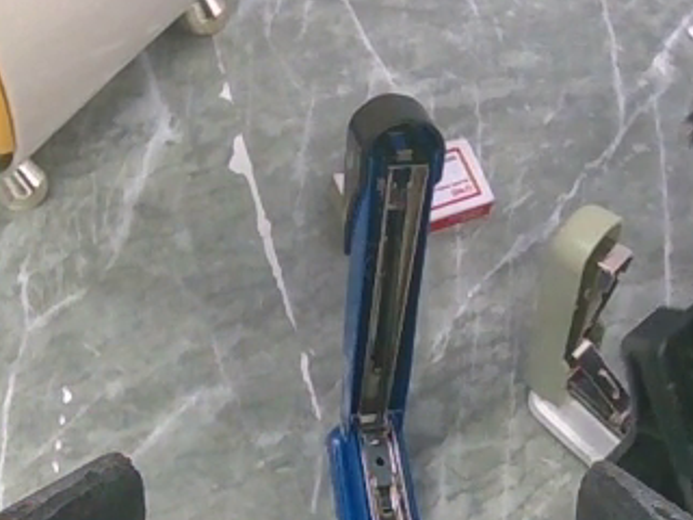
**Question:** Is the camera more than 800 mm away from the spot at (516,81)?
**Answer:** no

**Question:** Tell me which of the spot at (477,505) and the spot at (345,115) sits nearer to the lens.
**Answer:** the spot at (477,505)

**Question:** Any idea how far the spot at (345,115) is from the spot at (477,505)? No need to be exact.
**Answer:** about 200 mm

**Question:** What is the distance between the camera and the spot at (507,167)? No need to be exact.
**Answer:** about 470 mm

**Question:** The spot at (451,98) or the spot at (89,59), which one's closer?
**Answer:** the spot at (89,59)

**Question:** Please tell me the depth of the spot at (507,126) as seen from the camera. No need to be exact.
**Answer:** about 480 mm

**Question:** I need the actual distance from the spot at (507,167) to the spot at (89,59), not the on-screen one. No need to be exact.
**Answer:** about 215 mm

